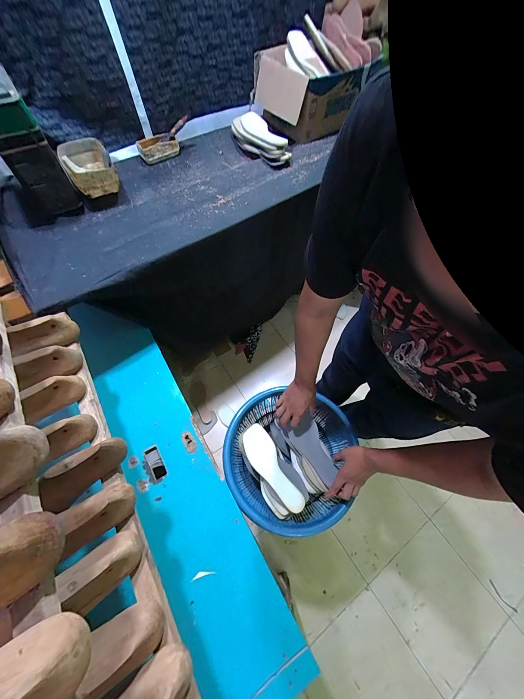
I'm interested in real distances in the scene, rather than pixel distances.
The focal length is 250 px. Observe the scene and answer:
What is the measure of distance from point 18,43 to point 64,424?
3.349 ft

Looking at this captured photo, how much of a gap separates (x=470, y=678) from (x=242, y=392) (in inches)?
53.71

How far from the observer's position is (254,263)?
972mm

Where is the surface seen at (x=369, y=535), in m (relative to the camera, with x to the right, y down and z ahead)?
(0.471, 0.817, 1.105)

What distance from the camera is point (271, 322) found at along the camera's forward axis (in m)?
1.547

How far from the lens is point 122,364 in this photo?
792 mm

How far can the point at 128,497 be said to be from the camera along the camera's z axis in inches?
15.84

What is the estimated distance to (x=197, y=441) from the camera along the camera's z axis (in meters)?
0.706

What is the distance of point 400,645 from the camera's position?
949 millimetres

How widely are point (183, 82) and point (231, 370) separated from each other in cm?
119.1

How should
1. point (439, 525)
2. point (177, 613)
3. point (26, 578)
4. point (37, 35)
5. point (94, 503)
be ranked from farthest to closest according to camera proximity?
point (439, 525) > point (37, 35) > point (177, 613) > point (94, 503) > point (26, 578)

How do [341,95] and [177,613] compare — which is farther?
[341,95]

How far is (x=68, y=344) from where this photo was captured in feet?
1.832

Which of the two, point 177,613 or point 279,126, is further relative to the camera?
point 279,126

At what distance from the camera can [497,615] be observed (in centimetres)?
99.1

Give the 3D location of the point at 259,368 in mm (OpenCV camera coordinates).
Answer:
(-16, 110, 1446)

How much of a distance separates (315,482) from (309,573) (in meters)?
0.644

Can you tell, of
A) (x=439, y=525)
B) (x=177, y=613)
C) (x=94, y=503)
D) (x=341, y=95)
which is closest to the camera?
(x=94, y=503)

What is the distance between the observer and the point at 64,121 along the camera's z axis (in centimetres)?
79.3

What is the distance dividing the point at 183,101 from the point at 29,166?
0.621 meters

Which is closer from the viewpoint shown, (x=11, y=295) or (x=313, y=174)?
(x=11, y=295)

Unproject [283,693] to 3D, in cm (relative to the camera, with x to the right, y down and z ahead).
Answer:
(4.1, 66.7, 48.9)

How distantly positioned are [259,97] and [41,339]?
103.1cm
